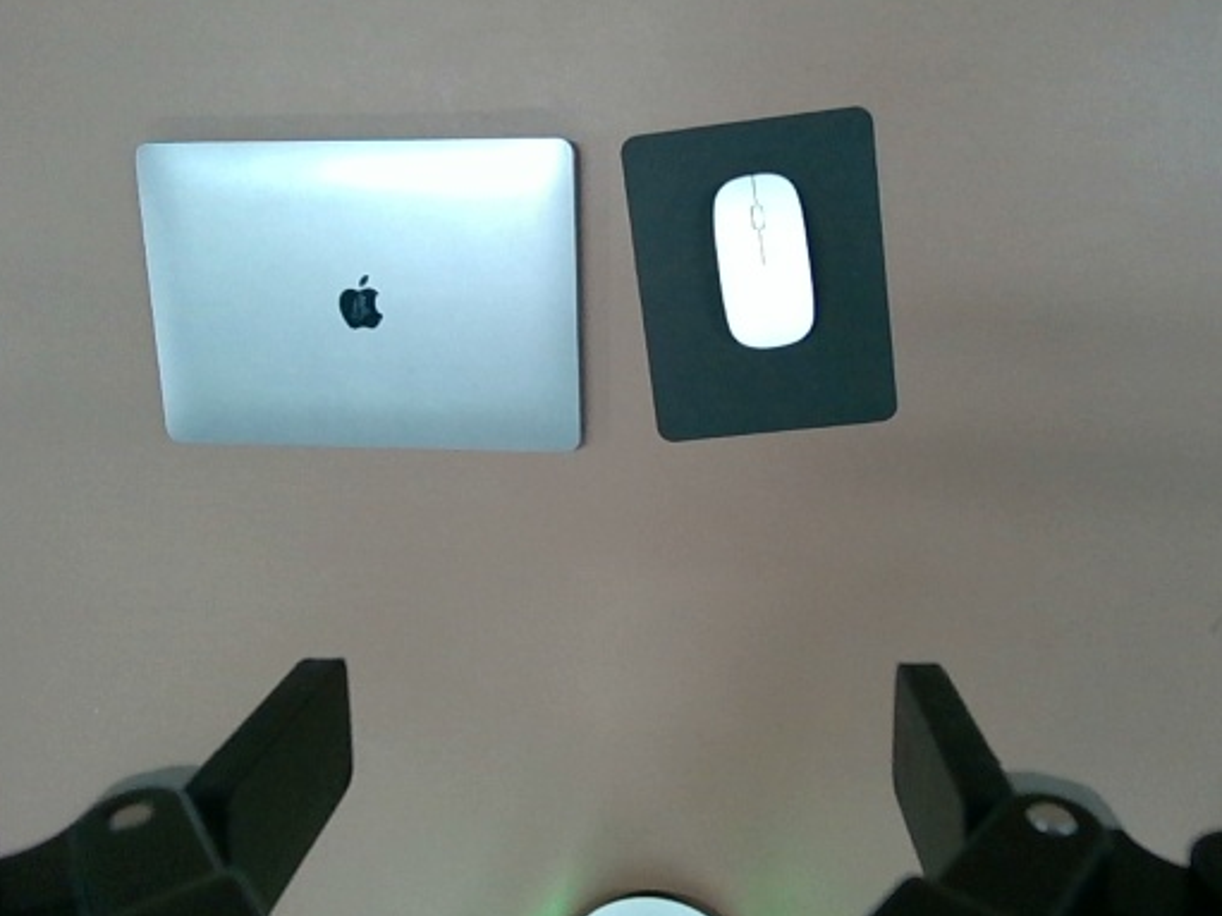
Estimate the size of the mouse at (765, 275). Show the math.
Actual span ~ 11.2 cm
Endpoints: (753, 176), (774, 347)
Apparent span = sqrt((774 - 753)**2 + (347 - 176)**2) = 172 px
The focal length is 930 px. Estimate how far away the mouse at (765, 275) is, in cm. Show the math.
Depth = focal length * actual span / apparent span = 930 * 11.2 / 172 = 60.6 cm
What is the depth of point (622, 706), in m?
0.691
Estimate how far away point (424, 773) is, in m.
0.715
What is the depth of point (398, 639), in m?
0.694
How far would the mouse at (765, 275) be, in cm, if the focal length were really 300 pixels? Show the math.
Depth = focal length * actual span / apparent span = 300 * 11.2 / 172 = 19.5 cm
